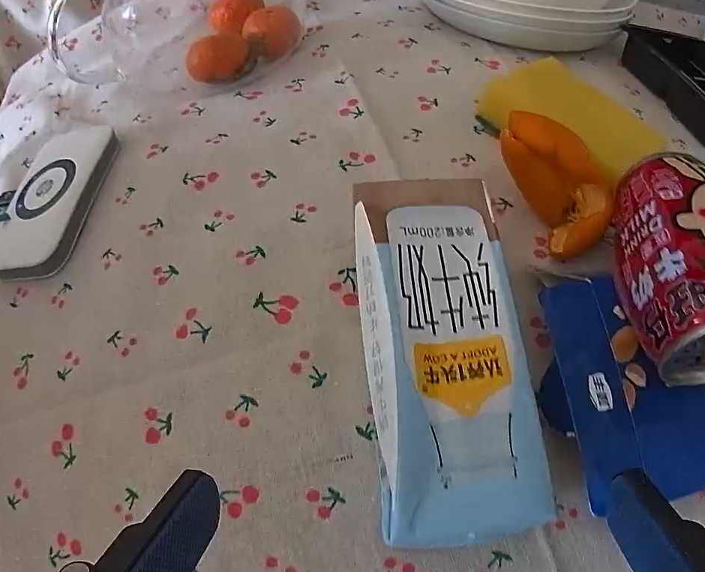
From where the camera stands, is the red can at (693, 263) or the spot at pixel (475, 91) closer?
the red can at (693, 263)
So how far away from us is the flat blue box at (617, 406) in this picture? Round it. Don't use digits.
five inches
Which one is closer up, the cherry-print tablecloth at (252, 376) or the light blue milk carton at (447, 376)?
the light blue milk carton
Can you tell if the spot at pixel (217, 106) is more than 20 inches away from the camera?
no
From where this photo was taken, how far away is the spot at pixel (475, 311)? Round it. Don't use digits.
five inches
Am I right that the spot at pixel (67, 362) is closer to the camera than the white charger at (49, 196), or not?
yes
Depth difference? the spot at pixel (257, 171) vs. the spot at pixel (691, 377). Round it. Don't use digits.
four inches
